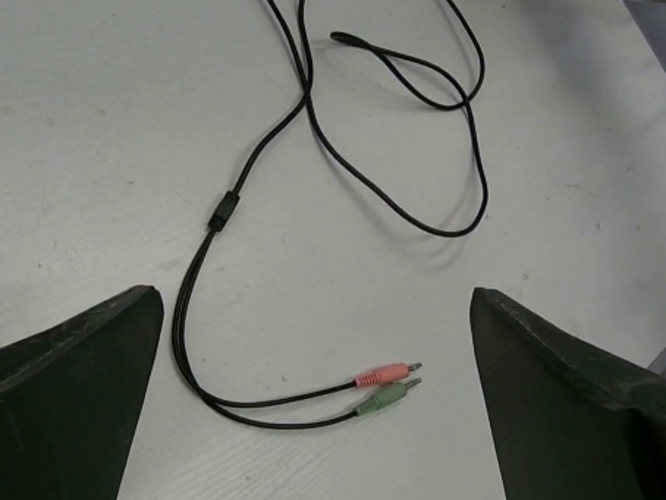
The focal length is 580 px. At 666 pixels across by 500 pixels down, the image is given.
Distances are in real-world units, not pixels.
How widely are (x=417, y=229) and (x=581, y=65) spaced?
0.883ft

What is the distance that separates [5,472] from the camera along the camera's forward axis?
0.274ft

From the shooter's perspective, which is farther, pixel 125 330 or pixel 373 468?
pixel 373 468

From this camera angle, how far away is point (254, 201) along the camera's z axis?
12.09 inches

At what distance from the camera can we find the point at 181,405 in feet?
0.851

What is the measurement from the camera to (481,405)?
340 millimetres

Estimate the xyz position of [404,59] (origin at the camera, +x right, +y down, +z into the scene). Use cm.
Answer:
(4.9, -13.2, 39.4)

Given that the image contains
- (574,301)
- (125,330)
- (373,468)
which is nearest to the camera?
(125,330)

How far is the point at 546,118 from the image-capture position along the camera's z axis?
0.454 m

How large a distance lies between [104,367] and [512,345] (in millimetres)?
81

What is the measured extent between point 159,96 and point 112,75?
0.025 m

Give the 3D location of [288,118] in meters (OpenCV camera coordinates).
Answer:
(-0.026, -0.076, 0.331)

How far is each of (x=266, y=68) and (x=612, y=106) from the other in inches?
13.21

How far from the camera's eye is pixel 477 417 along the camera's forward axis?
0.336 meters

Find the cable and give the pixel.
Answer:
(316, 129)

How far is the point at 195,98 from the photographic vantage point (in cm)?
30.8

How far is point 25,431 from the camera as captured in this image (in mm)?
88

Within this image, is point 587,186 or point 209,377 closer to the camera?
point 209,377
